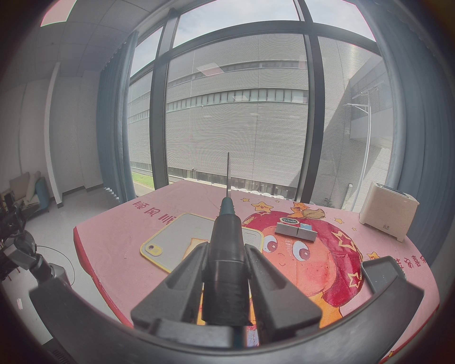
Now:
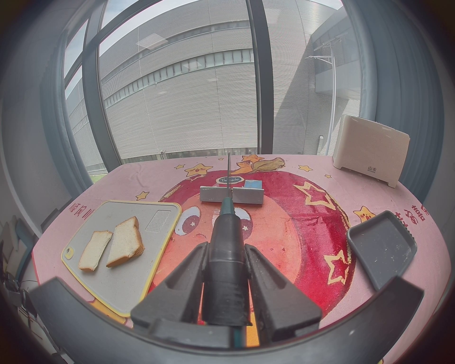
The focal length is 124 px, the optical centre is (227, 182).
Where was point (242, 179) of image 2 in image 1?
[298, 222]
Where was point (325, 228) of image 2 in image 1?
[349, 260]
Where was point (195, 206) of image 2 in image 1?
[271, 235]
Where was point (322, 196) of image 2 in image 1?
[349, 242]
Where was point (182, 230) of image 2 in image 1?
[268, 249]
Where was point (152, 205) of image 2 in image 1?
hidden
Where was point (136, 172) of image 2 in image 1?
[205, 193]
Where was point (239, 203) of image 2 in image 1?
[300, 238]
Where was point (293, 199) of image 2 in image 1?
[332, 241]
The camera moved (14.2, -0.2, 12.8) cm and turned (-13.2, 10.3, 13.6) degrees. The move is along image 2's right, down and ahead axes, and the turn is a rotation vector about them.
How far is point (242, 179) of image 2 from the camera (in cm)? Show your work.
Same point in image 1: (298, 222)
Lens distortion: too large to triangulate
Depth ≈ 29.4 cm
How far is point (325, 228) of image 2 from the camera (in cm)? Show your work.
Same point in image 1: (349, 260)
Lens distortion: too large to triangulate
Depth ≈ 15.2 cm
